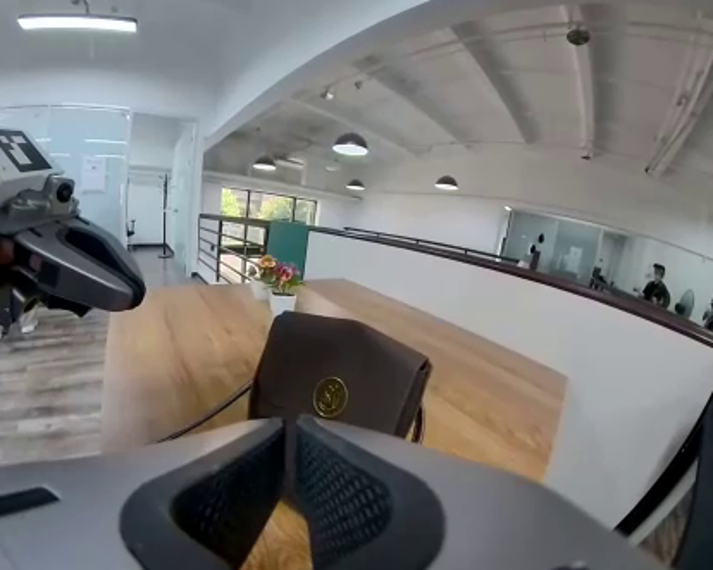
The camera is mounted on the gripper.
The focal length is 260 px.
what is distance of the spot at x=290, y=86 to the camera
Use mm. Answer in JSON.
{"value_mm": 1849}
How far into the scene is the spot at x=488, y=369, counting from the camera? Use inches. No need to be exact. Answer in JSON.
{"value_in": 26}
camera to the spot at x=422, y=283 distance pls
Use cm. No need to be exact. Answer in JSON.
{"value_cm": 105}
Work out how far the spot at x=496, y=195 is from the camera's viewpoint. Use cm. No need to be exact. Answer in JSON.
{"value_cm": 595}
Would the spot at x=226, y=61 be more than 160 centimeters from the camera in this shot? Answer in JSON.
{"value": true}
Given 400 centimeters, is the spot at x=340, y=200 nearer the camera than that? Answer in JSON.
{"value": false}
